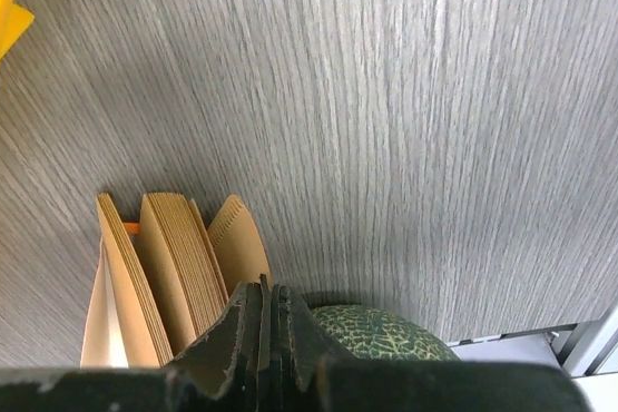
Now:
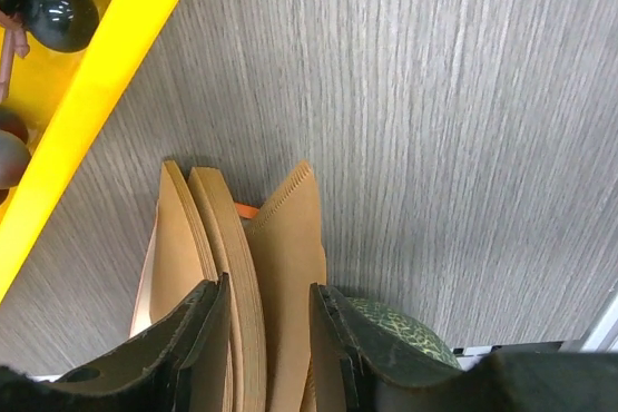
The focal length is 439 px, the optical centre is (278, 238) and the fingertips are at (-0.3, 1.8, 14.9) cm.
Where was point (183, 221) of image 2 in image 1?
[121, 258]
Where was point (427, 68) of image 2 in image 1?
[402, 36]
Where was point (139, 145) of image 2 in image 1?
[66, 162]
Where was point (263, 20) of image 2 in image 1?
out of view
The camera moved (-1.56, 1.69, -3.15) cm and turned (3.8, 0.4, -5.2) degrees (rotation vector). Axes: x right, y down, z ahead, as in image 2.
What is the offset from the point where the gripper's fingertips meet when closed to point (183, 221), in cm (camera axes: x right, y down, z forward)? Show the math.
Match in image 1: (121, 258)
Lens distortion: small
Corrected for the turn = (121, 258) rotated by (-3.8, -0.4, 5.2) degrees = (114, 273)
Disparity in x = 114 - 183 = -69 px
Pixels from centre = 114 - 278 = -164 px
Depth = (focal length * move right - pixels from centre * move ahead) / disparity = (439 * (-1.56) - (-164) * (-3.15)) / (-69) = (-684.84 - 516.6) / (-69) = -1201.44 / (-69) = 17.4 cm
Right of the camera = (x - centre x) * depth / focal length = (183 - 278) * 17.4 / 439 = -3.8 cm
Down from the camera = (y - centre y) * depth / focal length = (221 - 238) * 17.4 / 439 = -0.7 cm
Offset = (right, down, depth) - fingertips = (-3.8, -0.7, 17.4) - (-0.3, 1.8, 14.9) = (-3.5, -2.5, 2.5) cm
Is that point where the fingertips would close? no
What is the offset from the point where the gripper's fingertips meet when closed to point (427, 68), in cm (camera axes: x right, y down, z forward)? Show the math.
Match in image 1: (402, 36)
Lens distortion: small
Corrected for the turn = (402, 36) rotated by (-3.8, -0.4, 5.2) degrees = (411, 82)
Disparity in x = 411 - 427 = -16 px
Pixels from centre = 411 - 278 = 133 px
Depth = (focal length * move right - pixels from centre * move ahead) / disparity = (439 * (-1.56) - 133 * (-3.15)) / (-16) = (-684.84 - (-418.95)) / (-16) = -265.89 / (-16) = 16.6 cm
Right of the camera = (x - centre x) * depth / focal length = (427 - 278) * 16.6 / 439 = 5.6 cm
Down from the camera = (y - centre y) * depth / focal length = (68 - 238) * 16.6 / 439 = -6.4 cm
Offset = (right, down, depth) - fingertips = (5.6, -6.4, 16.6) - (-0.3, 1.8, 14.9) = (5.9, -8.2, 1.7) cm
Is that point where the fingertips would close? no
